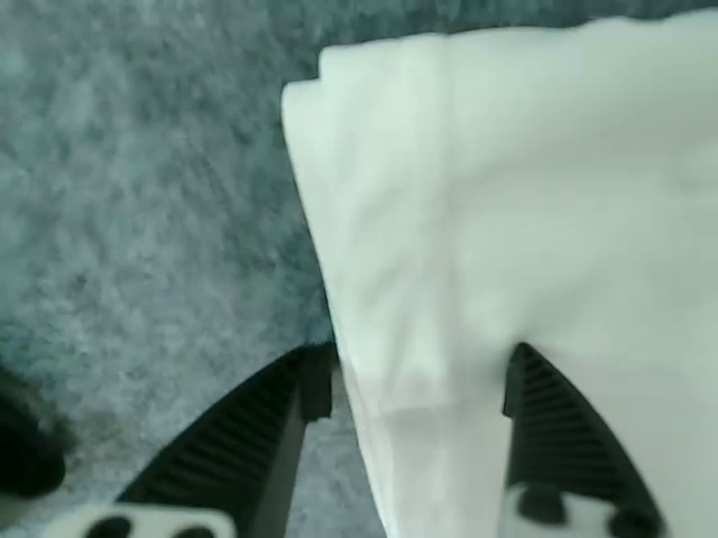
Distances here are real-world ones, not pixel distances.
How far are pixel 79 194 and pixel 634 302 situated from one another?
11.4cm

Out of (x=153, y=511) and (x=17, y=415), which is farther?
(x=17, y=415)

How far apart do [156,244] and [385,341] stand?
51mm

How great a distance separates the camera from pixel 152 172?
0.307ft

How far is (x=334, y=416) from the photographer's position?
127 millimetres

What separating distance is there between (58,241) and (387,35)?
7.3cm

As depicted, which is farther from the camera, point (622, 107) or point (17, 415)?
point (17, 415)

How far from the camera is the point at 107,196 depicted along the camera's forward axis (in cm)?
9.5

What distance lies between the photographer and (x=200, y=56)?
85 mm

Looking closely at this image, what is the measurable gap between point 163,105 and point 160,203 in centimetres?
1.8

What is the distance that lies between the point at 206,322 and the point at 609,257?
0.086 metres

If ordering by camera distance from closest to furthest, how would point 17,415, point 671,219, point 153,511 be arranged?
point 153,511 < point 671,219 < point 17,415

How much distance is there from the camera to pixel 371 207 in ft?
0.314

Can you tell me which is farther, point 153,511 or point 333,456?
point 333,456

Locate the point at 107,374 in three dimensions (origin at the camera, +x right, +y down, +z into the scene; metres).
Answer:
(-0.058, 0.024, 0.117)

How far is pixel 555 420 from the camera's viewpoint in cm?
9.4

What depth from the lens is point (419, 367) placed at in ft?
0.370

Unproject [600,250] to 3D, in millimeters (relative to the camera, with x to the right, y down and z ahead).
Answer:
(49, -4, 103)

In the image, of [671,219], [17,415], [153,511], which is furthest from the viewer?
[17,415]

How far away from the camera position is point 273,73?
8.6 centimetres

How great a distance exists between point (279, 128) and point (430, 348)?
0.182ft

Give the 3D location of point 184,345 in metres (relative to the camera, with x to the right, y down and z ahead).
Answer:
(-0.039, 0.017, 0.114)

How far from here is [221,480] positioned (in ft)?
0.281
